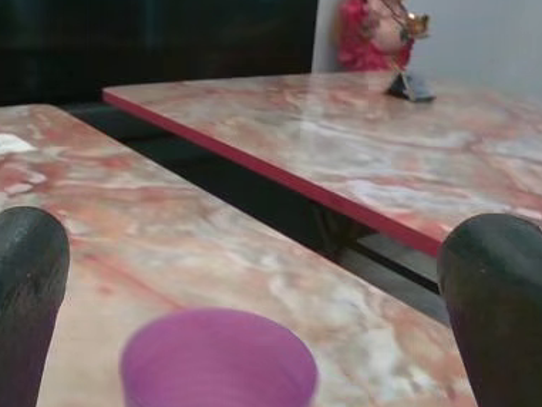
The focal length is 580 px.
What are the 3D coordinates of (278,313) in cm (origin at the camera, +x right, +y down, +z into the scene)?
(0.4, 7.6, 39.5)

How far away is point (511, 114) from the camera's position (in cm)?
106.2

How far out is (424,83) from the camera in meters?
1.114

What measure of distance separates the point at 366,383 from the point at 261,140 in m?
0.464

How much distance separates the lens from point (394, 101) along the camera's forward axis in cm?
106.5

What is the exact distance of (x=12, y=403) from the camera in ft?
0.239

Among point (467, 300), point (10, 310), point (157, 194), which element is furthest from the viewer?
point (157, 194)

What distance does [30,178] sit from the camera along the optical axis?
587mm

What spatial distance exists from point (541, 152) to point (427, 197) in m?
0.305

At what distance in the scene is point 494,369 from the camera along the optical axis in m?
0.088

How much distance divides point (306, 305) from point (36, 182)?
13.03 inches

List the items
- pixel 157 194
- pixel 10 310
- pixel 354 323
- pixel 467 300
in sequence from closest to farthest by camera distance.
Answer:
pixel 10 310 < pixel 467 300 < pixel 354 323 < pixel 157 194

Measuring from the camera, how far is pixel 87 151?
0.692 meters

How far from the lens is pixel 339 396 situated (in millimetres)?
322

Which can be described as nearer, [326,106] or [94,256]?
[94,256]

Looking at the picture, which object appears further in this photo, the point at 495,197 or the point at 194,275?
the point at 495,197

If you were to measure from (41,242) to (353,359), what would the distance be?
29.7cm

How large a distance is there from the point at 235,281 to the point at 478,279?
0.344m

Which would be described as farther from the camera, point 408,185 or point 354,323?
point 408,185

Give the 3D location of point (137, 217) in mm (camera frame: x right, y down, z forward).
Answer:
(-125, 13, 520)

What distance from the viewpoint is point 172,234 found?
49.6 cm

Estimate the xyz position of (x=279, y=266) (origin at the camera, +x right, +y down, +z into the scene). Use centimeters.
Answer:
(0.5, 5.1, 46.0)

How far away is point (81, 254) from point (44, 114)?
47.0 centimetres
